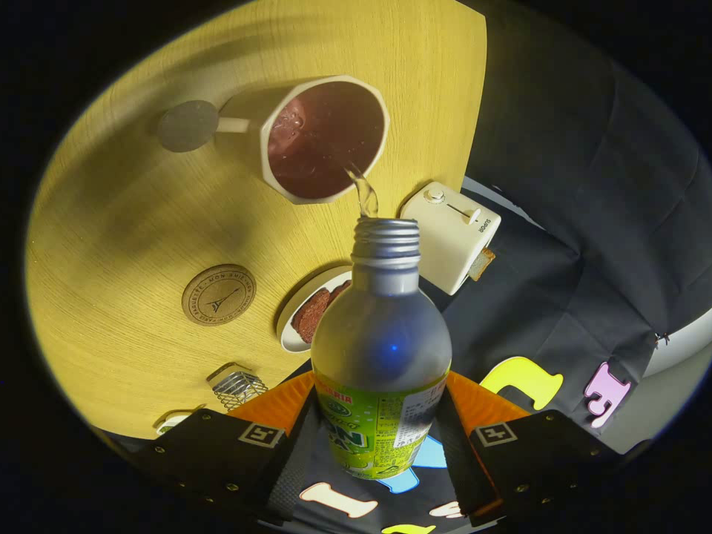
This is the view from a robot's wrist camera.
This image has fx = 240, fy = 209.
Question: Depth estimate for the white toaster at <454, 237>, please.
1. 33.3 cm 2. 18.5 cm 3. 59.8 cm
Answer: 1. 33.3 cm

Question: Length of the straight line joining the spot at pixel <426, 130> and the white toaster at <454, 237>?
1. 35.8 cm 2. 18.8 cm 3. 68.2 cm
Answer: 2. 18.8 cm

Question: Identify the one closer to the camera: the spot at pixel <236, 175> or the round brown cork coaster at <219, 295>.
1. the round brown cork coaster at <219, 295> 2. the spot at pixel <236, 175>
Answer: 2. the spot at pixel <236, 175>

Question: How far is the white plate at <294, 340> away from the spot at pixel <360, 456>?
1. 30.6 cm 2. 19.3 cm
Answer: 1. 30.6 cm

